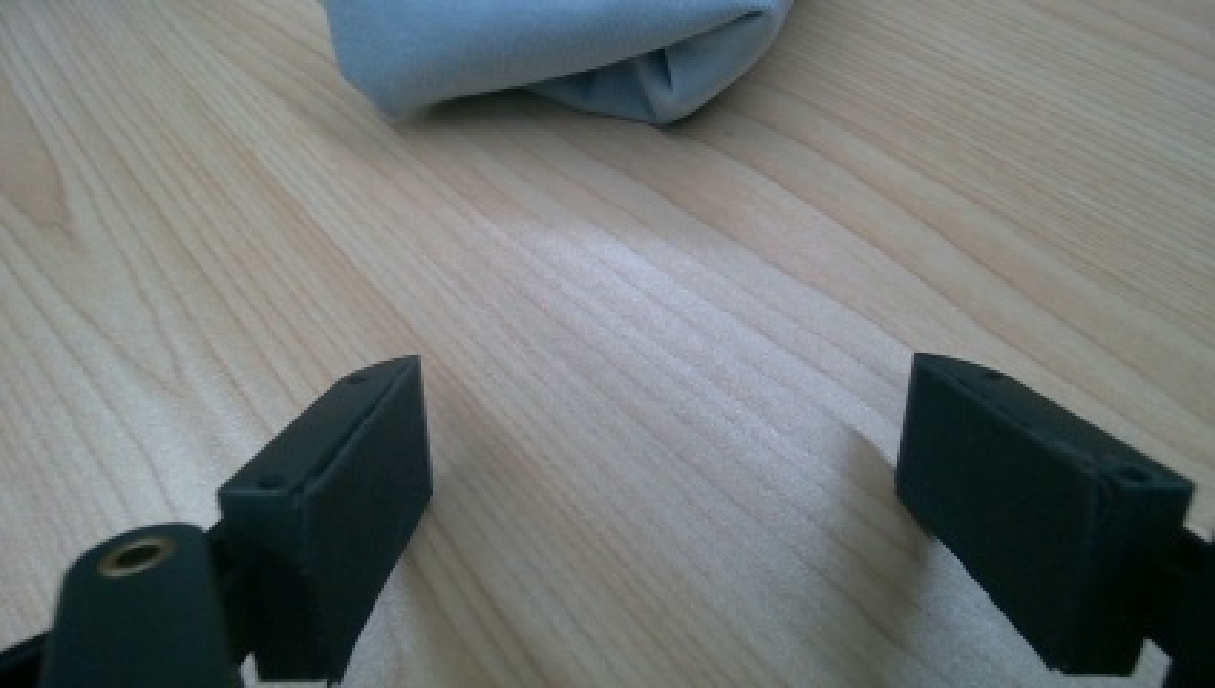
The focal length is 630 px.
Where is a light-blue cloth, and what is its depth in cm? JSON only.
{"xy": [574, 50], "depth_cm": 11.7}
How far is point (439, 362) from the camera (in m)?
0.11
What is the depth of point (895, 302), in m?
0.12
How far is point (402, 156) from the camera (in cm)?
13.7
